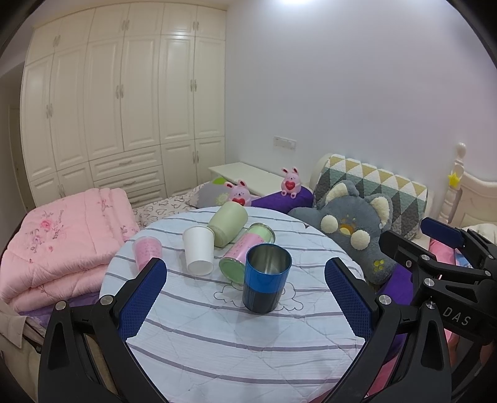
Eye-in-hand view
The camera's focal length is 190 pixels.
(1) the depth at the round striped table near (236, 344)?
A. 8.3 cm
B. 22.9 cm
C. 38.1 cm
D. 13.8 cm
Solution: B
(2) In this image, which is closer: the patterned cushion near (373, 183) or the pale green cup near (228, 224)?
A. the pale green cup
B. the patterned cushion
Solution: A
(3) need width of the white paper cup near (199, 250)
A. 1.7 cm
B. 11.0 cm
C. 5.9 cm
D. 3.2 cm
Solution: C
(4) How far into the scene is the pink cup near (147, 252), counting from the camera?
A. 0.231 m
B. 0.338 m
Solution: B
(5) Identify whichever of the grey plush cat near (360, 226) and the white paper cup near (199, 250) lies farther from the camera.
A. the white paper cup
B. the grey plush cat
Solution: B
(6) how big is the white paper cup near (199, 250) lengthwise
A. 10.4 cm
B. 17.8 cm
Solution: A
